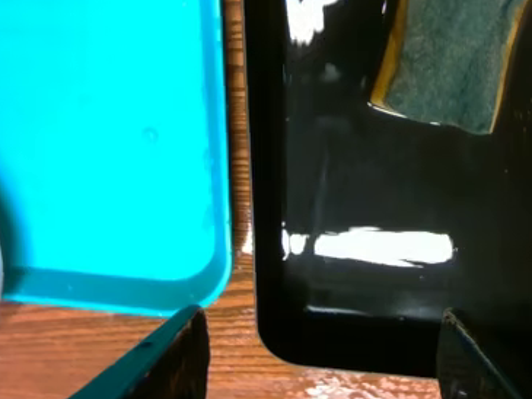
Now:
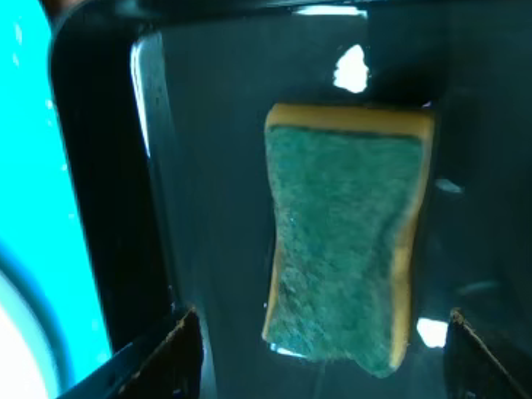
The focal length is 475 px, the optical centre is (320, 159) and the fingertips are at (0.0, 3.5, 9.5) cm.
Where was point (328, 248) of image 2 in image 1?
[462, 11]
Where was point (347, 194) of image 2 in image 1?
out of view
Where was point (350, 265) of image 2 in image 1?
[474, 31]
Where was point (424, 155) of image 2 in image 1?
out of view
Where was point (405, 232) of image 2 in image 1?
[523, 8]
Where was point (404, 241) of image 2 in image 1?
[519, 16]
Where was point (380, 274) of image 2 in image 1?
[499, 41]
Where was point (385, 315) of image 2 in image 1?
[496, 80]
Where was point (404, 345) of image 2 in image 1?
[497, 117]
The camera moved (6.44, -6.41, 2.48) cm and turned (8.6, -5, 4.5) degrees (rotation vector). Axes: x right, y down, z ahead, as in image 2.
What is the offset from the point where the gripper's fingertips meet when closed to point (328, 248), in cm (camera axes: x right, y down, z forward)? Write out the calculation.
Same point in image 1: (462, 11)
Lens distortion: small
With the camera's turn undone = (462, 11) rotated by (-8.6, 5, -4.5) degrees = (493, 71)
Shift in y = 71 - 248 = -177 px
Pixels from centre = 71 - 159 = -88 px
Depth = (focal length * move down - pixels from centre * move ahead) / shift = (475 * (-6.41) - (-88) * 2.48) / (-177) = (-3044.75 - (-218.24)) / (-177) = -2826.51 / (-177) = 16.0 cm
Right of the camera = (x - centre x) * depth / focal length = (328 - 320) * 16.0 / 475 = 0.3 cm
Down from the camera = (y - centre y) * depth / focal length = (248 - 159) * 16.0 / 475 = 3.0 cm
Offset = (right, down, depth) - fingertips = (0.3, 3.0, 16.0) - (0.0, 3.5, 9.5) = (0.3, -0.5, 6.5) cm
Between the fingers? no
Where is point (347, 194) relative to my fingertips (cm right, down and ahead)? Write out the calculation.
Same point in image 1: out of view, so can't triangulate
Depth by eye: about 15.5 cm
Right of the camera = (x - centre x) * depth / focal length = (347 - 320) * 15.5 / 475 = 0.9 cm
Down from the camera = (y - centre y) * depth / focal length = (194 - 159) * 15.5 / 475 = 1.1 cm
Offset = (right, down, depth) - fingertips = (0.9, 1.1, 15.5) - (0.0, 3.5, 9.5) = (0.9, -2.4, 6.0) cm
Between the fingers? no
